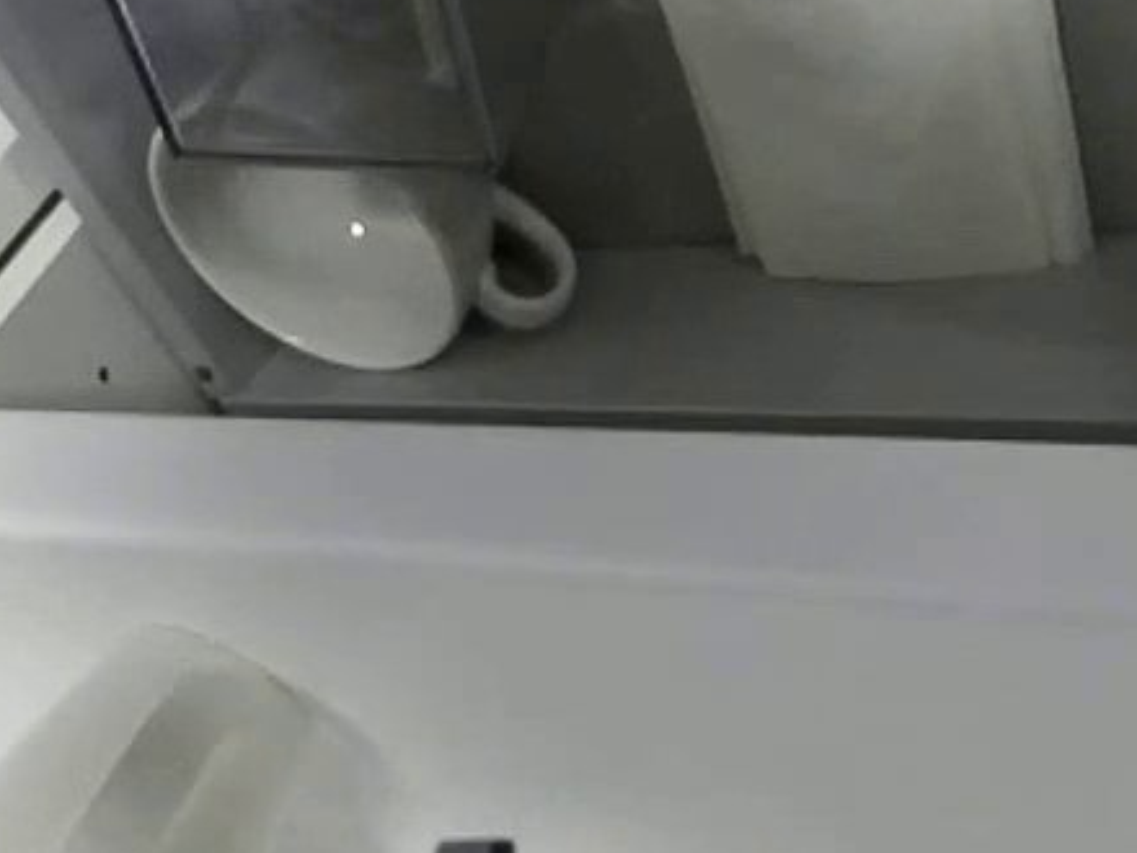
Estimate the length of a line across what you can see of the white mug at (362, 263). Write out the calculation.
Actual span: about 11.8 cm
Opposite edges: (177, 240), (572, 289)
Span in pixels = sqrt((572 - 177)^2 + (289 - 240)^2) = 398 px
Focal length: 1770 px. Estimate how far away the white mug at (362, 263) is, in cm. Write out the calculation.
Distance = focal length * actual span / span in pixels = 1770 * 11.8 / 398 = 52.5 cm
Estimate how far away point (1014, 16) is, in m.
0.400
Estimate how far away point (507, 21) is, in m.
0.425
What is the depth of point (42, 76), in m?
0.480
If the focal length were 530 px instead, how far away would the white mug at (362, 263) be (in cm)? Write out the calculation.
Distance = focal length * actual span / span in pixels = 530 * 11.8 / 398 = 15.7 cm
